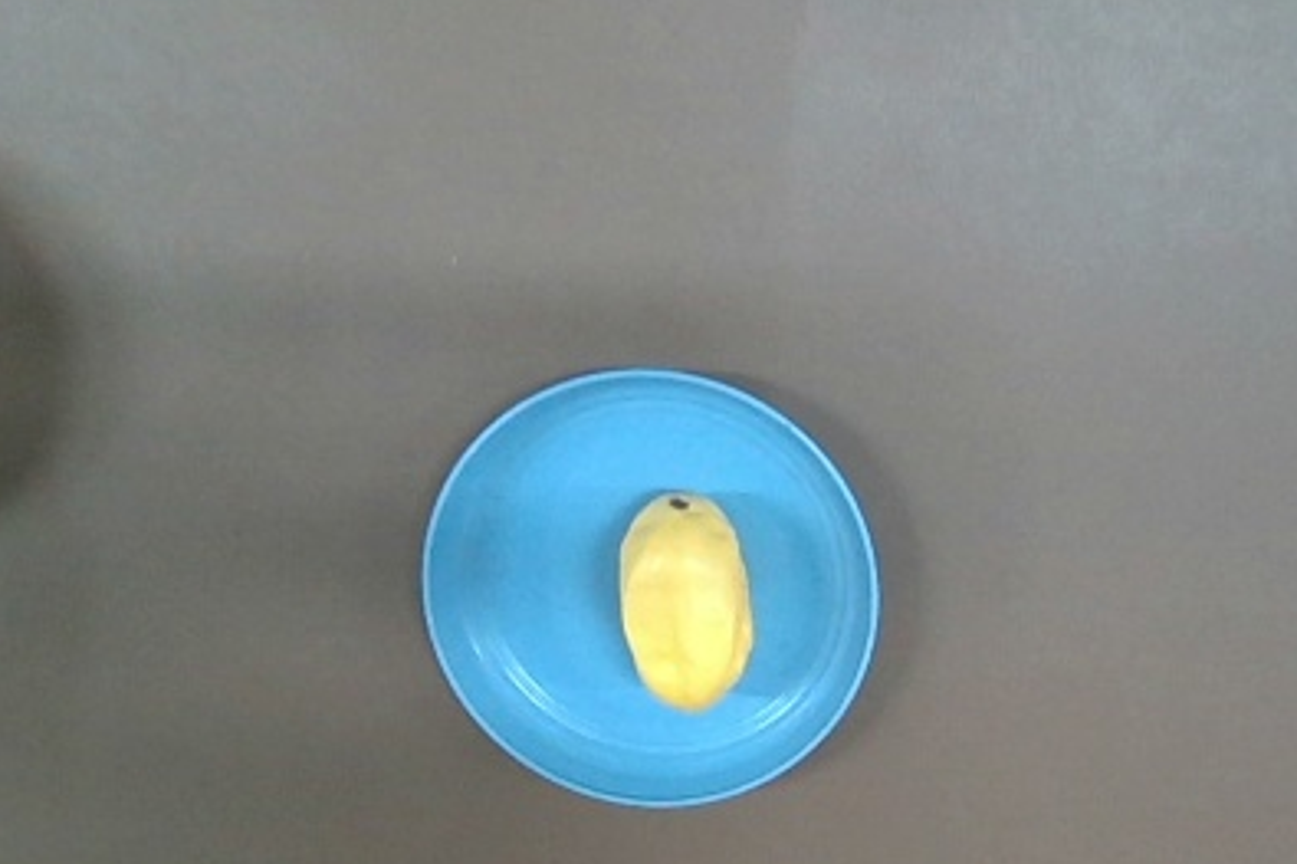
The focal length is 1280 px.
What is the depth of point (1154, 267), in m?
0.526
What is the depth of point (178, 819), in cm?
60.6
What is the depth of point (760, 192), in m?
0.524
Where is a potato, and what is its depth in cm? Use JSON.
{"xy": [684, 602], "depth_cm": 49.8}
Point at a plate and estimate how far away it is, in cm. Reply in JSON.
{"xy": [523, 589], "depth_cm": 56.2}
